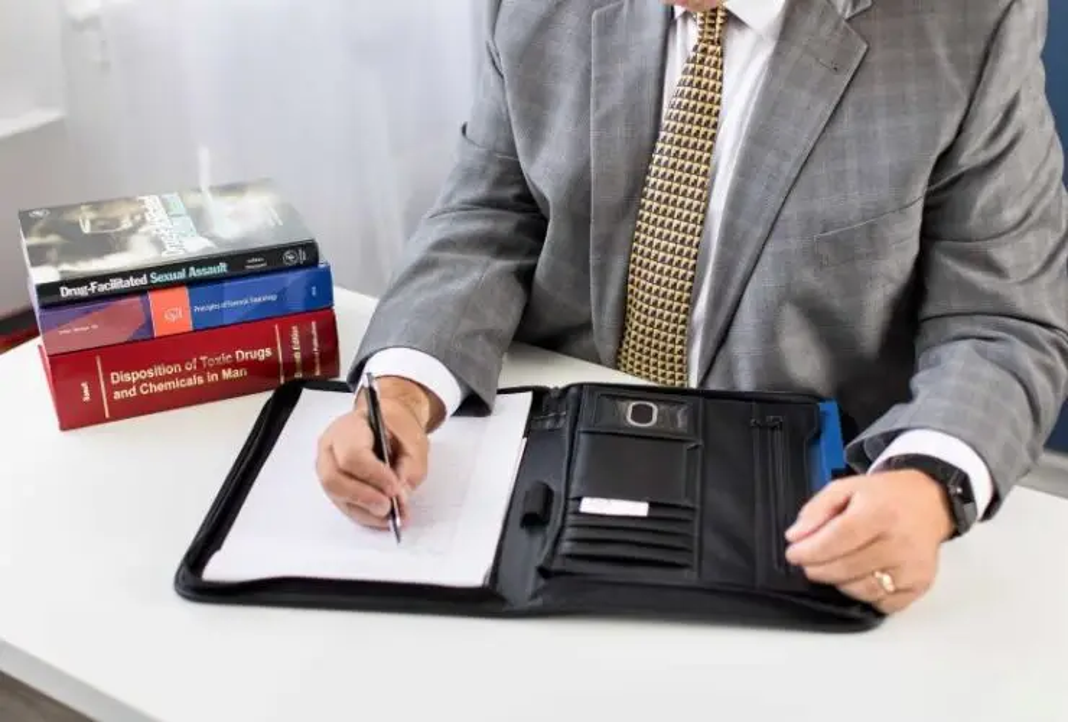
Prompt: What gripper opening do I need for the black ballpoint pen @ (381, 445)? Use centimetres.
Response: 1.1 centimetres.

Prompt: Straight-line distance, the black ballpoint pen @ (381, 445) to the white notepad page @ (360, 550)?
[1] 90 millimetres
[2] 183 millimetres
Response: 1

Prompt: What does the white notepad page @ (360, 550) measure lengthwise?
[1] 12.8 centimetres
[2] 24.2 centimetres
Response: 2

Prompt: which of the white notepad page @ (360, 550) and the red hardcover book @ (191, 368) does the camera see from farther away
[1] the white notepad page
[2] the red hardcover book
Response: 2

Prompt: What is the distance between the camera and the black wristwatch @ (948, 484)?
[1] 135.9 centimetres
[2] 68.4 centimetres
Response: 1

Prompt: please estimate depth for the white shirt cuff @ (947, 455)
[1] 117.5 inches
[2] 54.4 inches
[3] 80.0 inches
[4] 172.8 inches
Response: 2

